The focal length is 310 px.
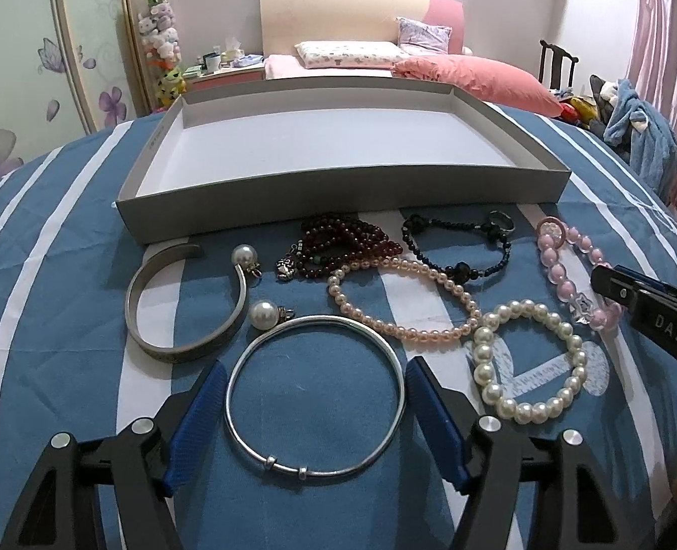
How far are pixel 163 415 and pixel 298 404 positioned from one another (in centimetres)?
5.5

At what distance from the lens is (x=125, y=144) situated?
0.859 ft

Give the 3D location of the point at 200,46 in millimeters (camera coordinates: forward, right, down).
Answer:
(1501, -884, -1543)

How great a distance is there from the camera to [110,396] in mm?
104

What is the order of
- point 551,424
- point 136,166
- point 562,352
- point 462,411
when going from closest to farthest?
point 462,411 → point 551,424 → point 562,352 → point 136,166

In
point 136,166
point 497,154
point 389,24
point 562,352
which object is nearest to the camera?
point 562,352

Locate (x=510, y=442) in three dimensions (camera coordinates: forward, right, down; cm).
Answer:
(6.2, 4.5, 4.2)

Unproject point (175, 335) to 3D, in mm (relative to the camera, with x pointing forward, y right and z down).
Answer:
(127, -75, 28)

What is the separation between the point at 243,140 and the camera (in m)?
0.25

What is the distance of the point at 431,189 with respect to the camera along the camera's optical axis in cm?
18.1

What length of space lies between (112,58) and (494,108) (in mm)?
1944

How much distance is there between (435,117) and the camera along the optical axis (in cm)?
30.9

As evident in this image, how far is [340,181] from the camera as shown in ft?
0.53

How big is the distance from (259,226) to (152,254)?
0.219 feet

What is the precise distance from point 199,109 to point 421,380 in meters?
0.33

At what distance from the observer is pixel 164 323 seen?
0.429 ft

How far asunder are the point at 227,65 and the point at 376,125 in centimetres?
185.0

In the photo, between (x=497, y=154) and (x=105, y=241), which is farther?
(x=497, y=154)

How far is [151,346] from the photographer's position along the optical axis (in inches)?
4.61

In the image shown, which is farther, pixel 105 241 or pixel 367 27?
pixel 367 27

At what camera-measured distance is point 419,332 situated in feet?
0.43

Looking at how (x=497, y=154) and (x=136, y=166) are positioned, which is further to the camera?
(x=497, y=154)

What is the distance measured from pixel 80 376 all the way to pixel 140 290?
5.8cm
